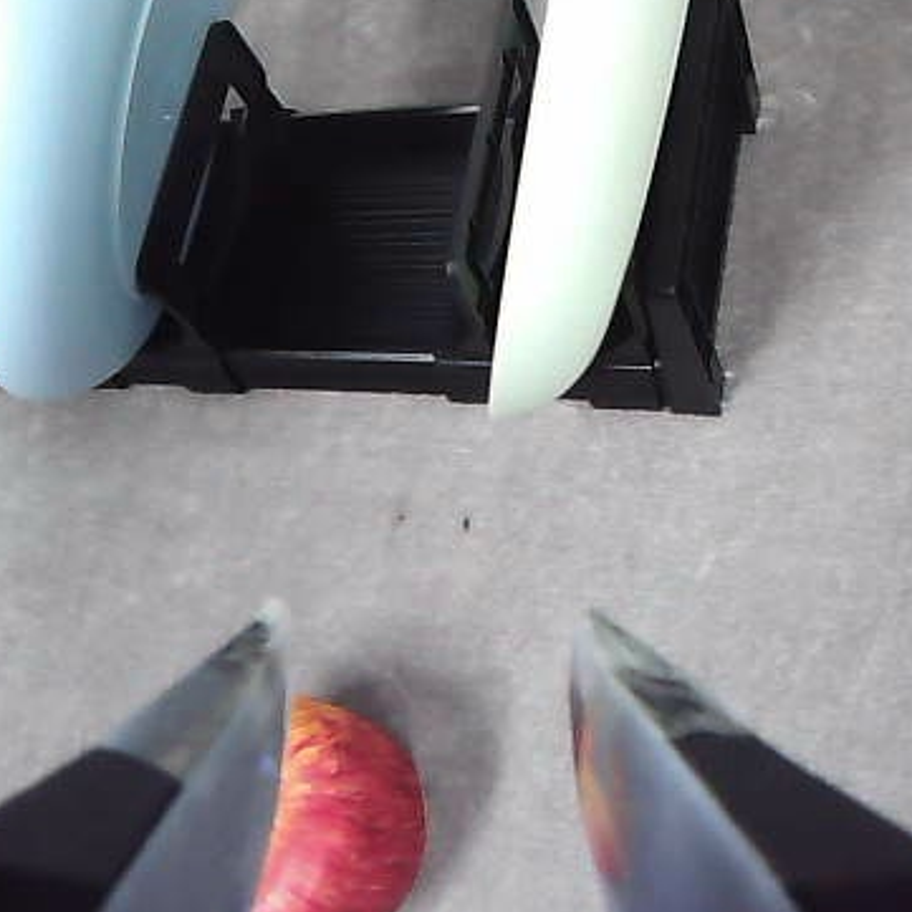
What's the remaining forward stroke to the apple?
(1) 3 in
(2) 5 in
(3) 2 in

2

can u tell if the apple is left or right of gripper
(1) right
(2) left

2

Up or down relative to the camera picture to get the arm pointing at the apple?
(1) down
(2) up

1

